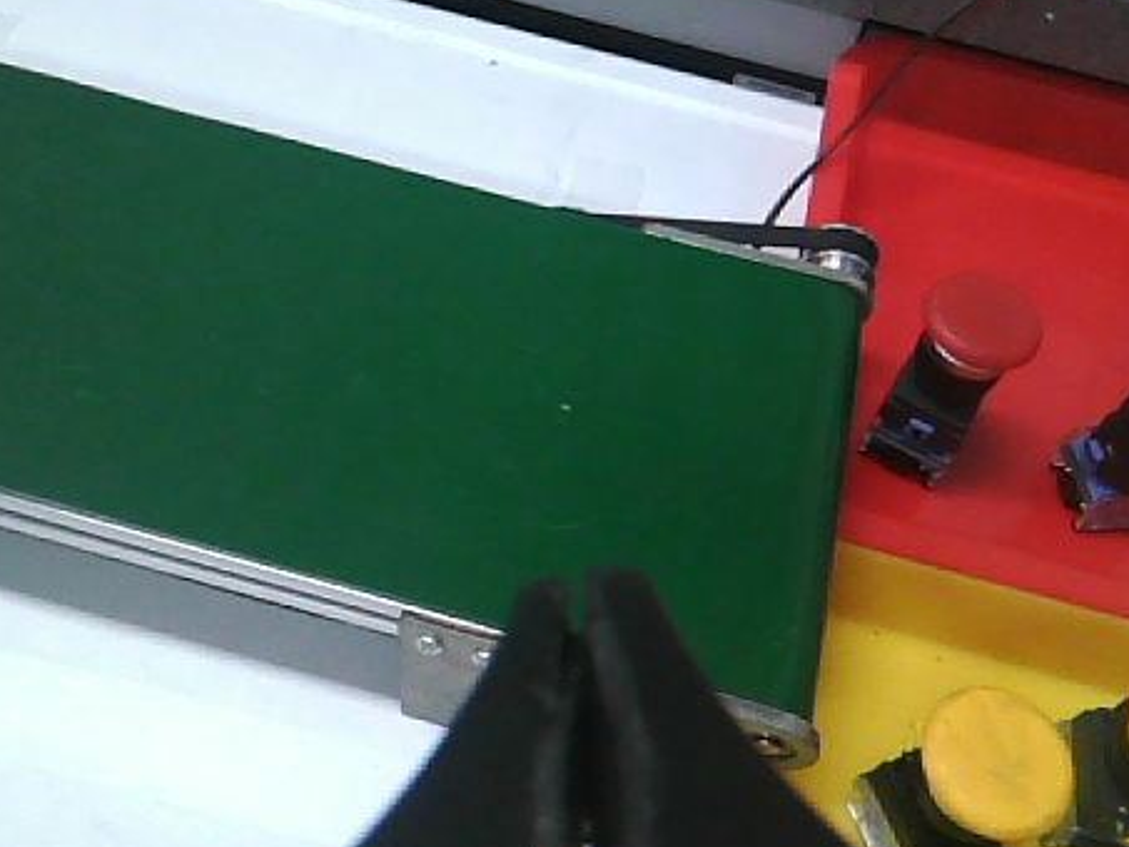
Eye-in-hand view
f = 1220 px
If the large-looking yellow round button at (995, 763) is your reference, is the red button at (980, 317) up or down in this image?
up
Which direction in the image, down or up, should the red tray at (973, 173) be moved toward the large-looking yellow round button at (995, 763)?
down
Does the large-looking yellow round button at (995, 763) lie farther from the camera than the red tray at (973, 173), or closer to it?
closer
In the robot's view, is the large-looking yellow round button at (995, 763) wider than 0.62 inches? True or false?
true
